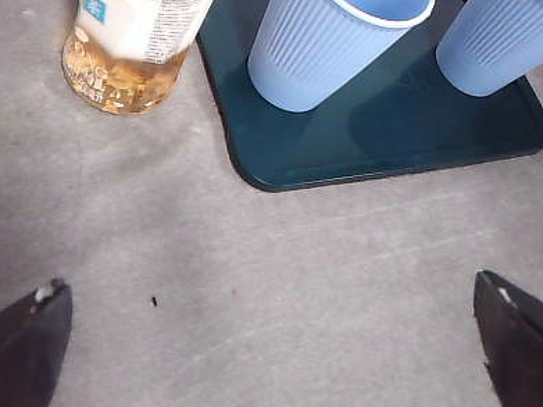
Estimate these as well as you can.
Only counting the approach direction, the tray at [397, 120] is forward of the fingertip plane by 12.1 in.
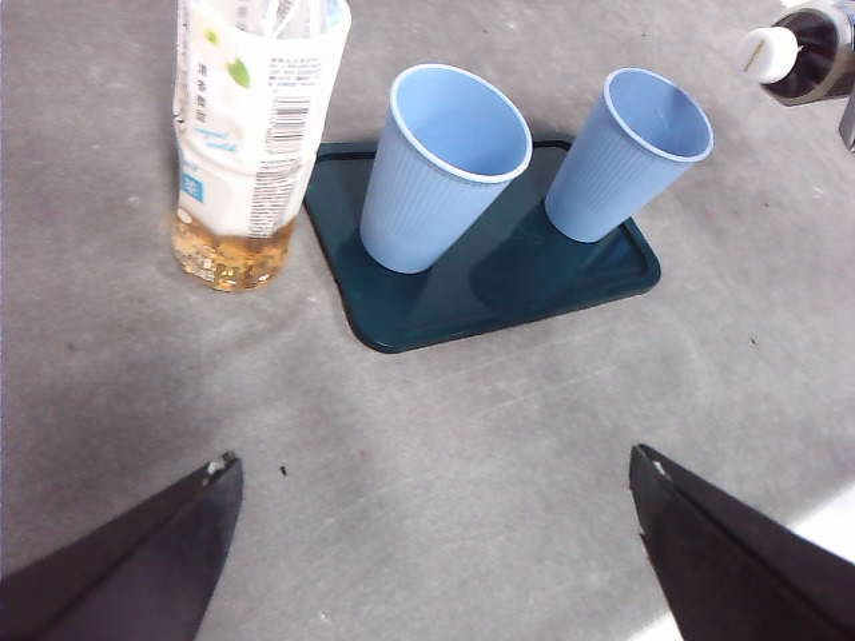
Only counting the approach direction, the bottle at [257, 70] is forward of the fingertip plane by 5.4 in.
